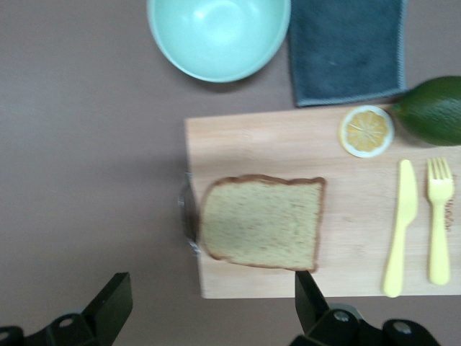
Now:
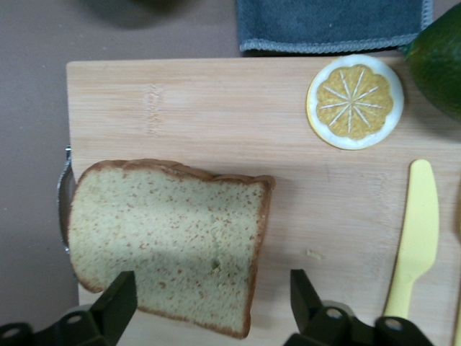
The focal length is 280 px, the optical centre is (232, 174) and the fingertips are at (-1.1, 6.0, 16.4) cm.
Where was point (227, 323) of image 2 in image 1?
[304, 265]
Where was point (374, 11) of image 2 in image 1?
[373, 78]
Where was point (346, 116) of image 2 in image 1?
[363, 139]
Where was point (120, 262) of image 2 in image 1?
[236, 239]
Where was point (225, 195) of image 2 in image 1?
[299, 192]
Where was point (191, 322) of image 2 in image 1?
[282, 268]
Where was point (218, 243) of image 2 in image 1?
[296, 219]
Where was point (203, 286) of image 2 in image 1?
[289, 246]
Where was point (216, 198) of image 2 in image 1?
[294, 194]
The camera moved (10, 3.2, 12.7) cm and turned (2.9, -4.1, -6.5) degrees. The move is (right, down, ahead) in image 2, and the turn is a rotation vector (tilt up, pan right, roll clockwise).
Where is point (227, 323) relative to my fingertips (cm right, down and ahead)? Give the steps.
Match in image 1: (304, 265)
Lens distortion: small
With the camera's turn undone = (304, 265) rotated by (-2.9, 4.1, 6.5) degrees = (315, 292)
Shift in x = 315 - 227 = 88 px
Pixels from centre = 315 - 232 = 83 px
Depth = (focal length · move right - pixels from centre · move ahead) / shift = (280 · 10 - 83 · 12.7) / 88 = (2800 - 1054.1) / 88 = 1745.9 / 88 = 19.8 cm
Right of the camera = (x - centre x) · depth / focal length = (227 - 232) · 19.8 / 280 = -0.4 cm
Down from the camera = (y - centre y) · depth / focal length = (323 - 174) · 19.8 / 280 = 10.5 cm
From the fingertips = (right, down, depth) - fingertips = (-0.4, 10.5, 19.8) - (-1.1, 6.0, 16.4) = (0.7, 4.5, 3.4) cm
Between the fingers? no
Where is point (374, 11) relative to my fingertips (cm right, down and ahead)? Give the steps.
Match in image 1: (373, 78)
Lens distortion: small
With the camera's turn undone = (373, 78) rotated by (-2.9, 4.1, 6.5) degrees = (406, 108)
Shift in y = 108 - 11 = 97 px
Pixels from centre = 108 - 174 = -66 px
Depth = (focal length · move down - pixels from centre · move ahead) / shift = (280 · 3.2 - (-66) · 12.7) / 97 = (896 - (-838.2)) / 97 = 1734.2 / 97 = 17.9 cm
Right of the camera ≈ 9.3 cm
Down from the camera ≈ -10.6 cm
From the fingertips = (right, down, depth) - fingertips = (9.3, -10.6, 17.9) - (-1.1, 6.0, 16.4) = (10.4, -16.6, 1.5) cm
Between the fingers? no
